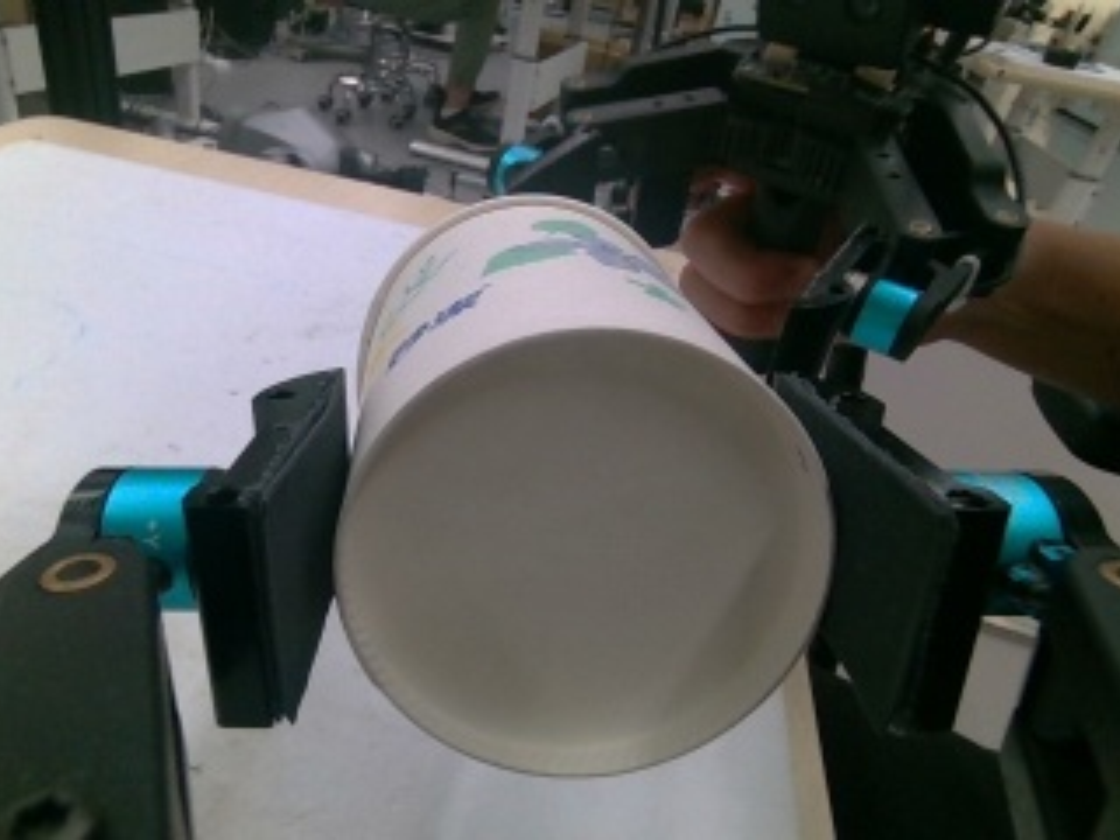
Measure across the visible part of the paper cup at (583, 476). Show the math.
Actual size: about 5.2 cm
Opposite edges: (365, 665), (728, 351)
Size in the image = sqrt((728 - 365)^2 + (665 - 351)^2) = 480 px
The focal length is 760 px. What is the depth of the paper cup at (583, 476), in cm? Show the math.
Distance = focal length * actual size / size in the image = 760 * 5.2 / 480 = 8.2 cm
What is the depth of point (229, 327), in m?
0.362
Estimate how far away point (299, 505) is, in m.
0.082
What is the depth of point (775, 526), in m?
0.080
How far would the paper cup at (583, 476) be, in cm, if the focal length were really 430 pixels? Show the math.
Distance = focal length * actual size / size in the image = 430 * 5.2 / 480 = 4.7 cm
